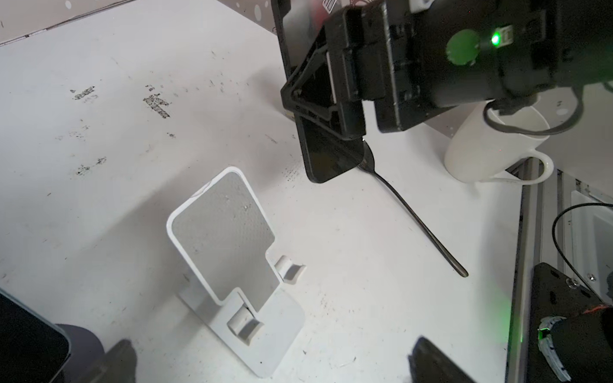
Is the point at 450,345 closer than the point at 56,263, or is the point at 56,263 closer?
the point at 56,263

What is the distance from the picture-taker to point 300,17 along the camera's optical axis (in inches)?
8.97

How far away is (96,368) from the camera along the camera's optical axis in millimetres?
74

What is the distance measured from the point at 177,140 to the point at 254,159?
0.100 meters

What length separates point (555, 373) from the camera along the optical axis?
31.9 centimetres

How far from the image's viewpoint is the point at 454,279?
0.360m

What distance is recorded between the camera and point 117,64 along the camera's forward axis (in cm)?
39.0

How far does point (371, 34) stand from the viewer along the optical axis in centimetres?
15.8

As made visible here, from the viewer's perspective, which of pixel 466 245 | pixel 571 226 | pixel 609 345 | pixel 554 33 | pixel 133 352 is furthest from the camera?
pixel 571 226

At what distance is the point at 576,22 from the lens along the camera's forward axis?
0.125 meters

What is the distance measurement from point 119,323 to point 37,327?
89mm

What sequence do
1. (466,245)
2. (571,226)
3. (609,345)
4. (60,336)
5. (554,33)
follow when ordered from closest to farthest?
(554,33), (60,336), (609,345), (466,245), (571,226)

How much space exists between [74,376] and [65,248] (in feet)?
0.344

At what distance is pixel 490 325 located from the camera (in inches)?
13.45

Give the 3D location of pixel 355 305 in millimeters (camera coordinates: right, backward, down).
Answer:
(47, -305, 107)

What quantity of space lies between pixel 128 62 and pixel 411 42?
1.334 ft

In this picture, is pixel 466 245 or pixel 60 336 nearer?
pixel 60 336

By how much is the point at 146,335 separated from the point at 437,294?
0.296 meters

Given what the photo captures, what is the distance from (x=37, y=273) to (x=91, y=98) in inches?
8.63

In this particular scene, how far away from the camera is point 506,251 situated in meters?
0.409

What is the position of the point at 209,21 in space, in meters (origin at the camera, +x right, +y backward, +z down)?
(-0.180, -0.515, -0.295)

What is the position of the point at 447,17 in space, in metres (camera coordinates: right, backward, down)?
(0.070, -0.156, -0.083)

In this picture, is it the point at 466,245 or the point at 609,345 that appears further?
the point at 466,245
